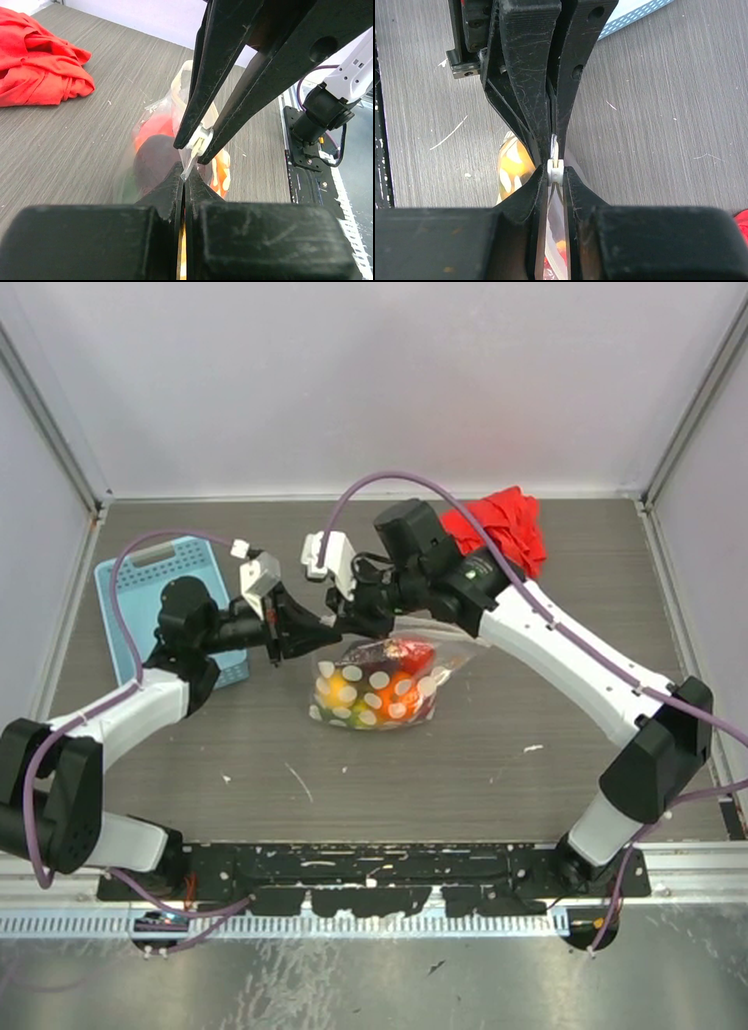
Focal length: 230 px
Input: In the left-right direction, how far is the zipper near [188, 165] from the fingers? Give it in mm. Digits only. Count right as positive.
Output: 3
